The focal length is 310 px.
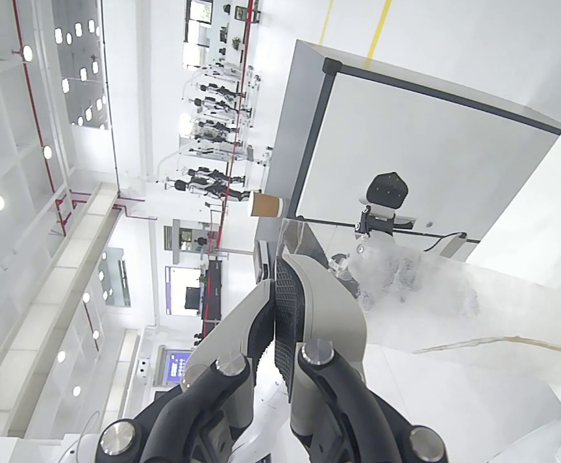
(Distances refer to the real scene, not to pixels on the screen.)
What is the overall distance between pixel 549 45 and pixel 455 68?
1.574 ft

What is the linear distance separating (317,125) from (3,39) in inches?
211.53

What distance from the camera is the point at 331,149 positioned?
2.424 feet

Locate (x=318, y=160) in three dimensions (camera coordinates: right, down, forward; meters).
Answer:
(0.086, -0.157, 0.751)

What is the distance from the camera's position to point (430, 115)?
2.408 feet

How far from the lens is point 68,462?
0.386m

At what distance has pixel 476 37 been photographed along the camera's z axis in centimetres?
142.6

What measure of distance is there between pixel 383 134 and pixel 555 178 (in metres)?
0.348

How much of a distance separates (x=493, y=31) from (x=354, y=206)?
1.177 metres

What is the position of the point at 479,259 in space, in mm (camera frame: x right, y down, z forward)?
(368, 56, 580)

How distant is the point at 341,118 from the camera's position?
0.701 metres

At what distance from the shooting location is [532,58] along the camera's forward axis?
1151 mm

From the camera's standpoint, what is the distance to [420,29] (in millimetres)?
1840

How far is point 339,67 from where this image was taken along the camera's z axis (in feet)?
2.157

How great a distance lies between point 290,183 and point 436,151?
0.366m

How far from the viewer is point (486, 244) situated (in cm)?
57.3

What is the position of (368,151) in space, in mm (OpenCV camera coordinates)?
(203, -178, 753)

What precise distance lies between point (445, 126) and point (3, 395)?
17.622 feet
